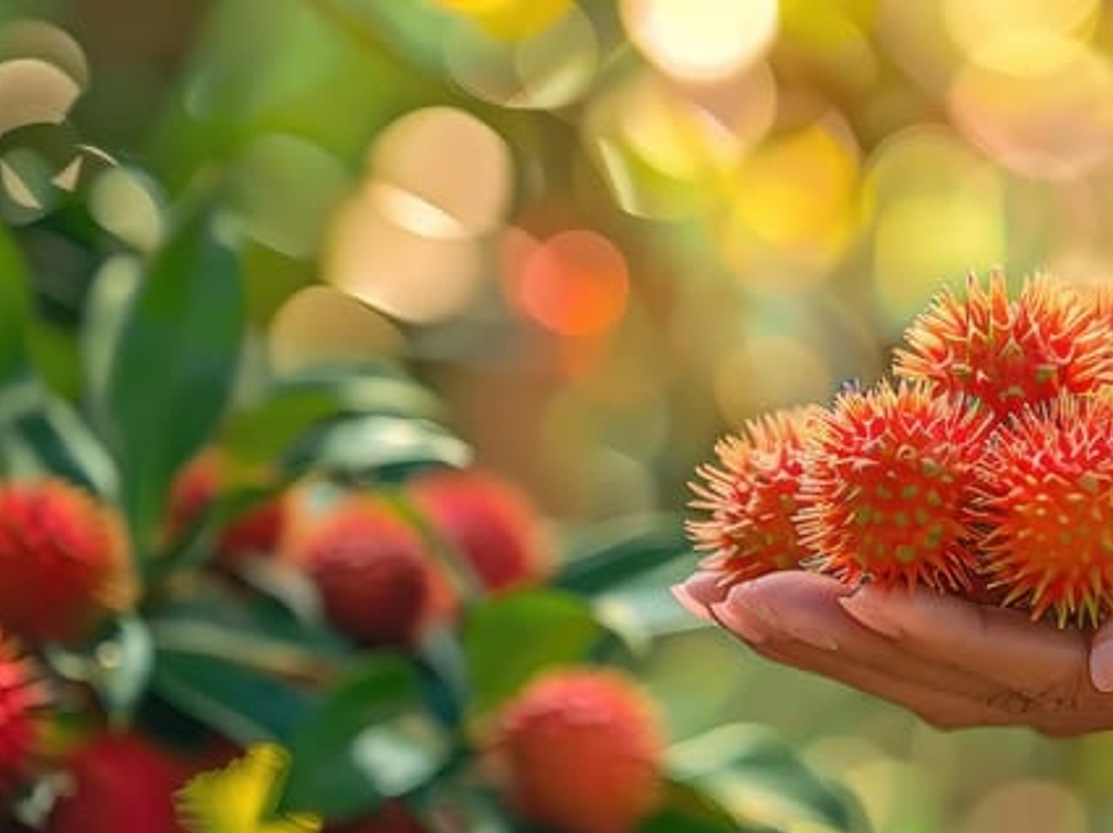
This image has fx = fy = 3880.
Query: Find the distance between the green leaf at (171, 365) and the camera. A rough figure will do. Tell me briefly.
Result: Close to 95 cm.
